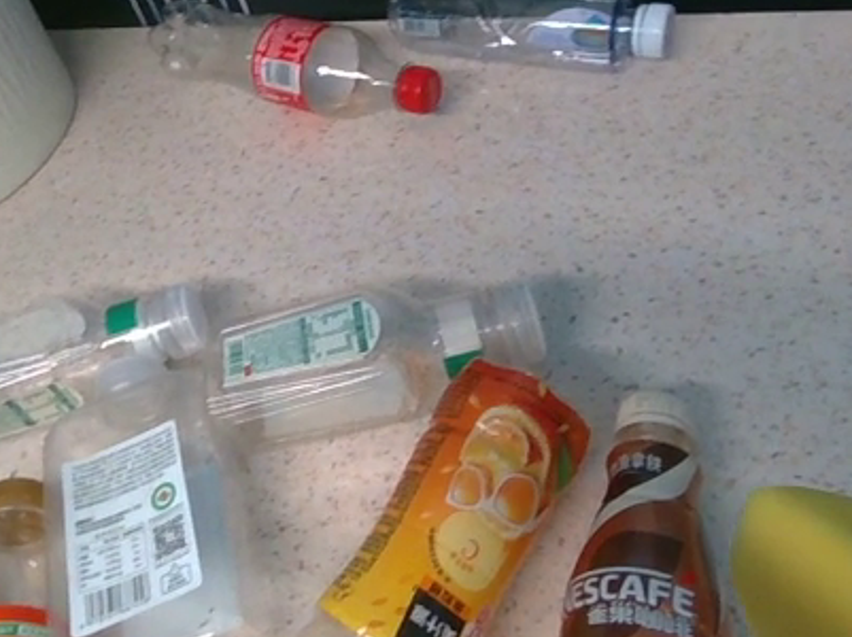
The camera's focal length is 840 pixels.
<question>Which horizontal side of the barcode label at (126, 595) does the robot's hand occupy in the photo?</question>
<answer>Right.</answer>
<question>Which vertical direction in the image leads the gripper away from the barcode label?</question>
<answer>Up.</answer>
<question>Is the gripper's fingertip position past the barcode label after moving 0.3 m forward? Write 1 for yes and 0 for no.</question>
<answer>1</answer>
